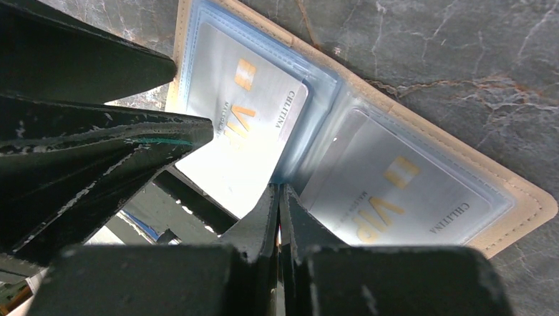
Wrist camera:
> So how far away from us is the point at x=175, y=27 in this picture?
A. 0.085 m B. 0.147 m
B. 0.147 m
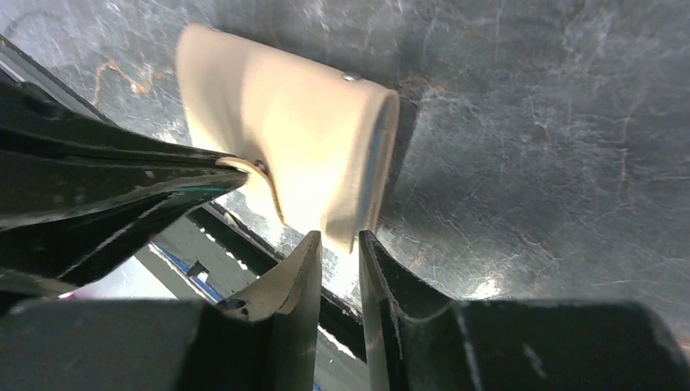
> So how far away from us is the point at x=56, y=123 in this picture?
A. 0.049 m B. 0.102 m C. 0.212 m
B. 0.102 m
